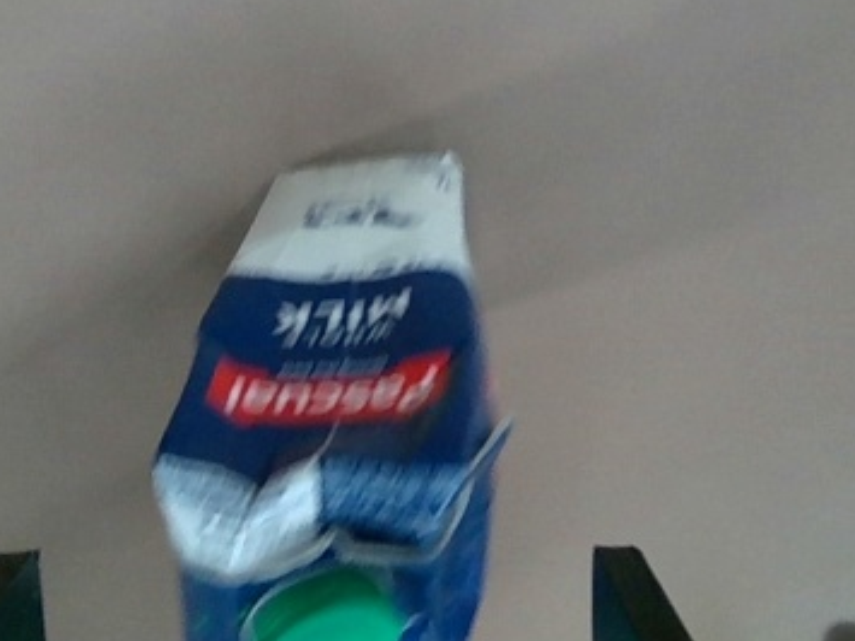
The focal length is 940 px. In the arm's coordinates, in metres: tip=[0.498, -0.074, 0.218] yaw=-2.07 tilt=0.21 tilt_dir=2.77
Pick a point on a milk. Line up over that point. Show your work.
Milk: at (340, 461)
Going straight down, the gripper lands at: (319, 492)
Offset right in the image ≈ 0.004 m
Offset up in the image ≈ 0.005 m
Image right, in the arm's axes = (cos(yaw), sin(yaw)) = (cos(-2.07), sin(-2.07)) = (-0.479, -0.878)
Image up, in the arm's axes = (-sin(yaw), cos(yaw)) = (0.878, -0.479)
Move = offset right * image right + offset up * image up = 0.004 * (-0.479, -0.878) + 0.005 * (0.878, -0.479) = (0.002, -0.006) m
New position = tip + move = (0.498, -0.074) + (0.002, -0.006) = (0.500, -0.080) m
Distance to move = sqrt(0.002^2 + (-0.006)^2) = 0.006 m
Lined up to begin with (within 0.02 m)? 0.006 < 0.02, so yes
